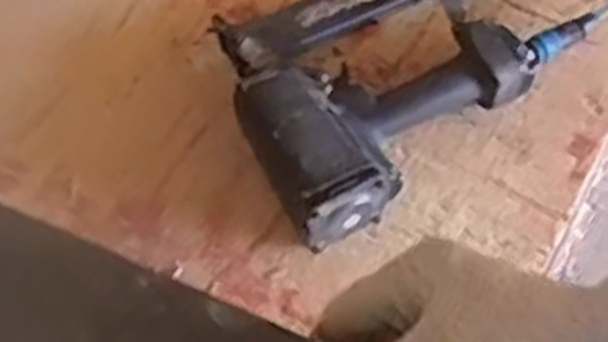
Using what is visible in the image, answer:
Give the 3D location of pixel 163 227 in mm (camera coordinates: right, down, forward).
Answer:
(-115, 46, 854)

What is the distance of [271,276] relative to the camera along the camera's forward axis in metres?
0.845

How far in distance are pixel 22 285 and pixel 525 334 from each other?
205 millimetres

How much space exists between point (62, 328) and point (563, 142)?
1.949ft

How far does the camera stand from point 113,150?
877 millimetres

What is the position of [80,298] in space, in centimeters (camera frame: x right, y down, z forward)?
(-9.0, 5.2, 42.5)

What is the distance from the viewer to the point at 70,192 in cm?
86.3

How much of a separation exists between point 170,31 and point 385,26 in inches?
7.71

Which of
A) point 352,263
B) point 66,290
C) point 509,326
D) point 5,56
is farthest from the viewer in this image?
point 5,56

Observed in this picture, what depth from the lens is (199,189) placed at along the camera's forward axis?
2.829 feet

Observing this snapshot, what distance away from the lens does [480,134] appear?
903 millimetres

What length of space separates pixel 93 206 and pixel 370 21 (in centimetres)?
28.5

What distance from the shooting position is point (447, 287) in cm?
38.0

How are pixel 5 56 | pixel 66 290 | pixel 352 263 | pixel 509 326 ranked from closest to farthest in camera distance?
1. pixel 509 326
2. pixel 66 290
3. pixel 352 263
4. pixel 5 56

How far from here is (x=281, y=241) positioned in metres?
0.853

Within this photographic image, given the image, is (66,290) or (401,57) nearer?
(66,290)

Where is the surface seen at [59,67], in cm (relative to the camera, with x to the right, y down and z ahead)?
(-21.7, -9.3, 93.2)

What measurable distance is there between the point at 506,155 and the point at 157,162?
30.4 centimetres

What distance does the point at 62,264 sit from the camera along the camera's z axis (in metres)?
0.430

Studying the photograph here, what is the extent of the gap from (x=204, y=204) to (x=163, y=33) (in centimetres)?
17.8

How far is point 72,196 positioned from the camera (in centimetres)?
86.1

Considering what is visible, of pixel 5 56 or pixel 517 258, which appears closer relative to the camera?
pixel 517 258
